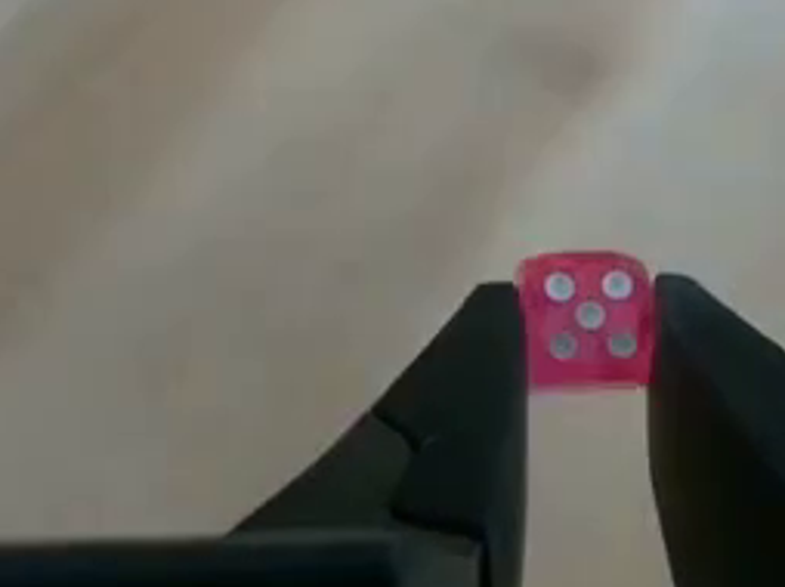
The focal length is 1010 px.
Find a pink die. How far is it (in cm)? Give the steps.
Position in the image: (585, 285)
Edges: (585, 251), (585, 387)
Size in the image = 387 − 251 = 136 px
True size ≈ 1.4 cm
Depth = focal length × true size / size in the image = 1010 × 1.4 / 136 = 10.4 cm
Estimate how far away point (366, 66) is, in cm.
14.3
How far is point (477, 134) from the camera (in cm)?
14.4
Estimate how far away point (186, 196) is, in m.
0.133
